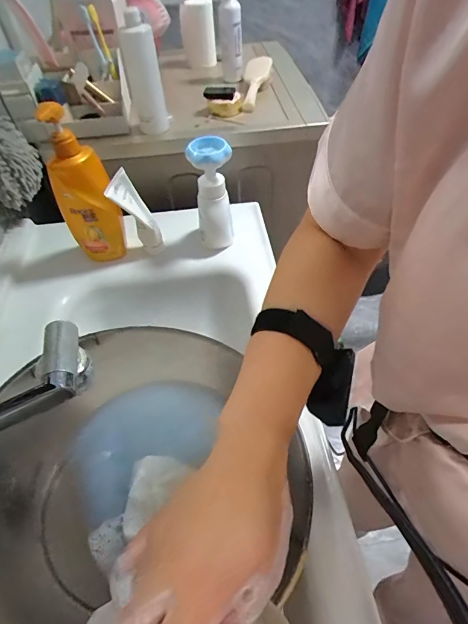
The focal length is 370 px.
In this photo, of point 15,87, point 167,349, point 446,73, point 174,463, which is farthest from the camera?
point 15,87

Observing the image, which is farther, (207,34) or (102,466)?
(207,34)

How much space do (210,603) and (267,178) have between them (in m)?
0.759

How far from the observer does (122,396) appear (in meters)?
0.552

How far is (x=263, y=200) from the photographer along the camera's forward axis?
824mm

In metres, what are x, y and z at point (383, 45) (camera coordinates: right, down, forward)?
(0.087, -0.155, 0.213)

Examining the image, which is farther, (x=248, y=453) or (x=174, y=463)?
(x=174, y=463)

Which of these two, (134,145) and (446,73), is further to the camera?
(134,145)

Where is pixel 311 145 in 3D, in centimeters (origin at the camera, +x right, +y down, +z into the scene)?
(16.5, -35.4, 77.9)

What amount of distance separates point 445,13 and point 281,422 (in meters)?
0.240

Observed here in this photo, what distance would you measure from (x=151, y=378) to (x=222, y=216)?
0.307 meters

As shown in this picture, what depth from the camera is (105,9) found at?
672mm

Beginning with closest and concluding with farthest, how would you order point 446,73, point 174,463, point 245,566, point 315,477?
point 446,73, point 245,566, point 315,477, point 174,463

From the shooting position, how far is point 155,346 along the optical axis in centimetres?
54.8

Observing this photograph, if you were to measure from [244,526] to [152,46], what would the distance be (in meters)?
0.766

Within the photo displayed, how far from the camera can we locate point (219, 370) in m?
0.555

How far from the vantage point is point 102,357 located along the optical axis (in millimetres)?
532

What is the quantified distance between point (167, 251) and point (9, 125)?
352mm

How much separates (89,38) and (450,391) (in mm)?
865

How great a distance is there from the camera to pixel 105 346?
0.527 metres

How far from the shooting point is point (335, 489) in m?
0.413

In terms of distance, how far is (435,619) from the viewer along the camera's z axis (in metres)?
0.601

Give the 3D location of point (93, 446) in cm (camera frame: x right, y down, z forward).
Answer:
(-19.8, 19.0, 51.8)
